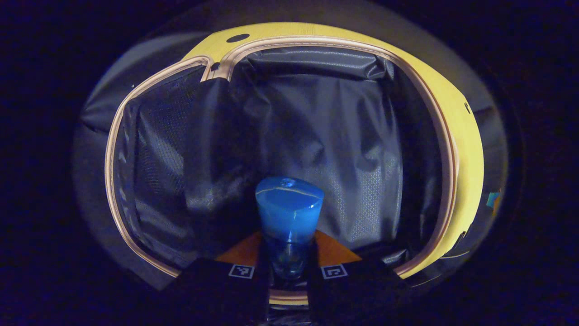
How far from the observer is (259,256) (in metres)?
0.086

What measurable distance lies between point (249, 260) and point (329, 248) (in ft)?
0.196

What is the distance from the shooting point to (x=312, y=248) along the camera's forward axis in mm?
95

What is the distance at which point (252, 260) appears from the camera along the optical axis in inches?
3.13

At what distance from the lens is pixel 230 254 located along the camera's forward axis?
8.1 centimetres

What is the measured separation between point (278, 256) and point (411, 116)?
262 millimetres

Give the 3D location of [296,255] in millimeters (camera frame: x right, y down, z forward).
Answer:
(3, 74, 88)

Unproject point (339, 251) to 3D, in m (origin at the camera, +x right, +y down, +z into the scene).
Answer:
(0.035, 0.072, 0.088)

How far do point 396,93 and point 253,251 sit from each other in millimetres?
305

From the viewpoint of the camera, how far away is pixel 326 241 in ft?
0.342

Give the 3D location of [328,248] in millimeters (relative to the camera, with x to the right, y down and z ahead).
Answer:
(27, 71, 91)

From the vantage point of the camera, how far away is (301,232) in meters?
0.088

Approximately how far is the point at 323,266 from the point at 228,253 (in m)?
0.067

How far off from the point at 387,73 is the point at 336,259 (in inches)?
12.08

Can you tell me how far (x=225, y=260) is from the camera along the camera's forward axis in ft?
0.237

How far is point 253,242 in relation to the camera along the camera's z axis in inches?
4.02

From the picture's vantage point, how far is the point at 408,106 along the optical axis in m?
0.157
